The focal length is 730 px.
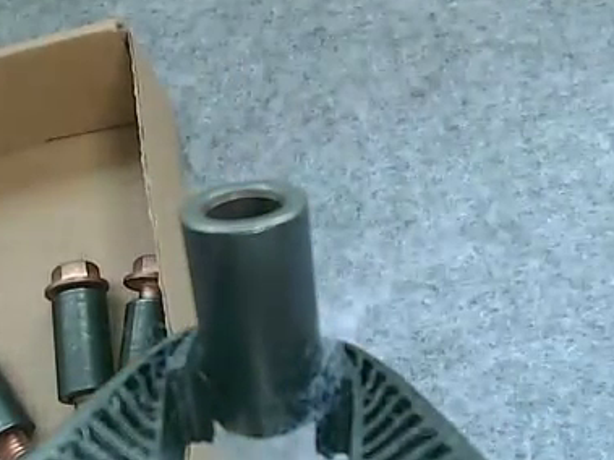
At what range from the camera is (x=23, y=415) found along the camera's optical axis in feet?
0.737

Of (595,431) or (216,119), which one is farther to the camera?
(216,119)

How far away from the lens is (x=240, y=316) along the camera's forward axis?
0.336ft

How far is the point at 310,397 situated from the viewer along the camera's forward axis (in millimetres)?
112

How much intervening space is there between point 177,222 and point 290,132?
0.062m

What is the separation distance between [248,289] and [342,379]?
0.024 meters

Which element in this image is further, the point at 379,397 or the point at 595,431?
the point at 595,431

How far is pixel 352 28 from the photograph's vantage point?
11.05 inches

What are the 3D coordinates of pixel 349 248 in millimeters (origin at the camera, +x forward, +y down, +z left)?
(246, 6, -14)

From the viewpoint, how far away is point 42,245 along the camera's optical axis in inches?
10.30

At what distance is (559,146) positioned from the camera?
0.249 m

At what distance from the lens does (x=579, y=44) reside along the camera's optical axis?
0.263 m

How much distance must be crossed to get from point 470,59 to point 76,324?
165 mm

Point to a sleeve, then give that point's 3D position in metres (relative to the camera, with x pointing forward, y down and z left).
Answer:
(251, 287), at (0.100, 0.008, 0.008)

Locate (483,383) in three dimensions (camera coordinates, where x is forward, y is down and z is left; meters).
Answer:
(0.222, 0.046, -0.053)

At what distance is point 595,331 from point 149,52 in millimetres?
194

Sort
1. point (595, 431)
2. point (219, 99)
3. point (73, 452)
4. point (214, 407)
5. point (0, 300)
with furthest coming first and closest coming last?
point (219, 99)
point (0, 300)
point (595, 431)
point (214, 407)
point (73, 452)

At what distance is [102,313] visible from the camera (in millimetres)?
235
